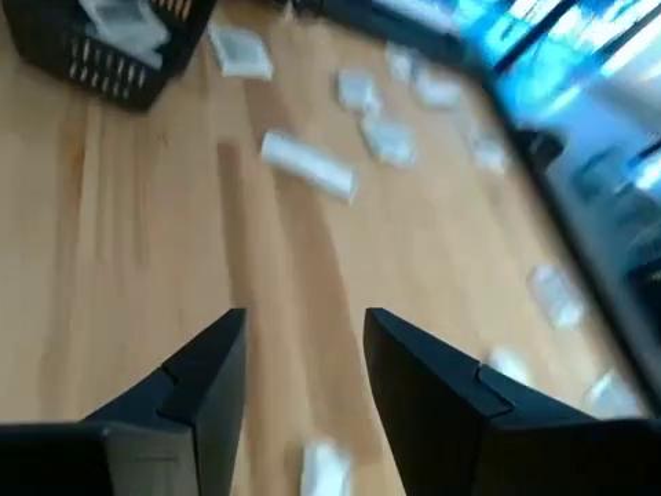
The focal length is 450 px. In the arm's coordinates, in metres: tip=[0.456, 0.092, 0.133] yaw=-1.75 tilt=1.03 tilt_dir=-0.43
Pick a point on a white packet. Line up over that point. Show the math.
White packet: pixel (358, 90)
Going straight down, the gripper lands at: (178, 442)
Gap right in the image ≈ 0.143 m
Gap up in the image ≈ 0.356 m
Image right, in the arm's axes = (cos(yaw), sin(yaw)) = (cos(-1.75), sin(-1.75)) = (-0.178, -0.984)
Image up, in the arm's axes = (-sin(yaw), cos(yaw)) = (0.984, -0.178)
Move = gap right · image right + gap up · image up = 0.143 · (-0.178, -0.984) + 0.356 · (0.984, -0.178) = (0.325, -0.204) m
Goal = tip + move = (0.456, 0.092) + (0.325, -0.204) = (0.781, -0.112) m
Distance to move = √(0.325² + (-0.204)²) = 0.384 m
Lined up to begin with (within 0.02 m)? 0.384 ≥ 0.02, so no
